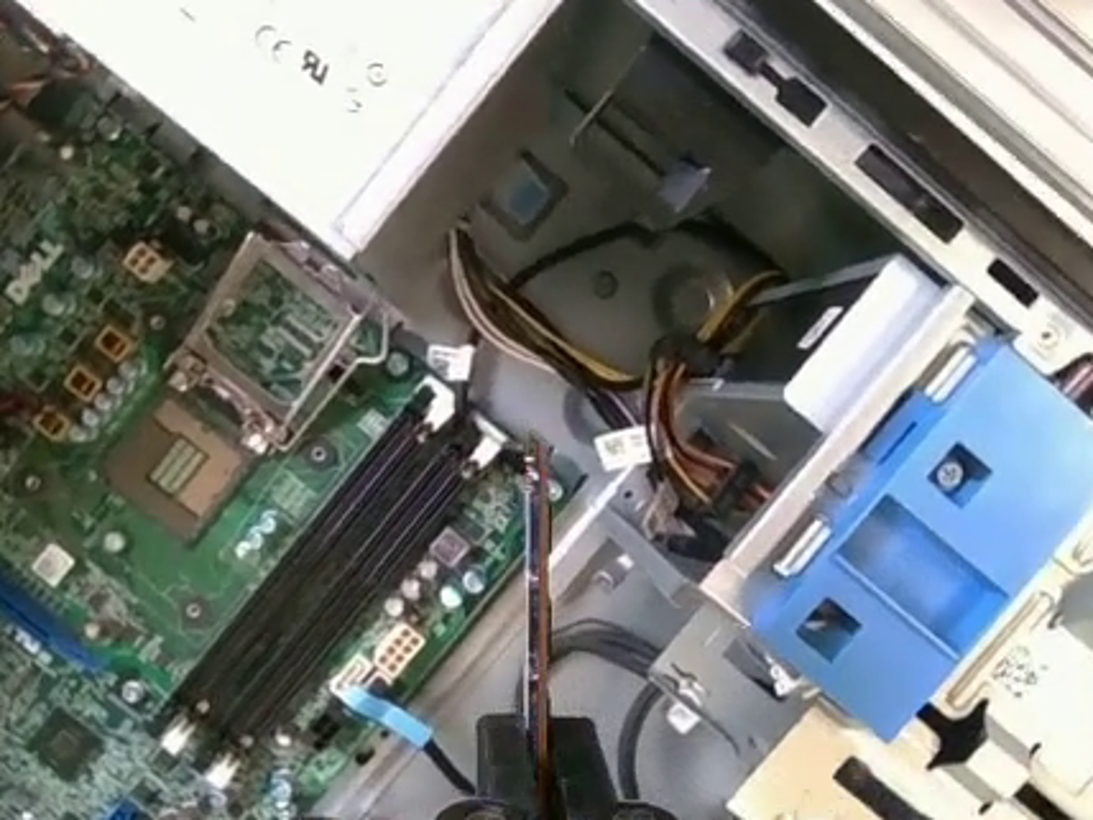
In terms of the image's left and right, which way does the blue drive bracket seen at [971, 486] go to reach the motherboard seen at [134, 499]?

left

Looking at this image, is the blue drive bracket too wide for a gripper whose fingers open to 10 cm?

no

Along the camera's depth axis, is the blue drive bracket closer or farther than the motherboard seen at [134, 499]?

closer

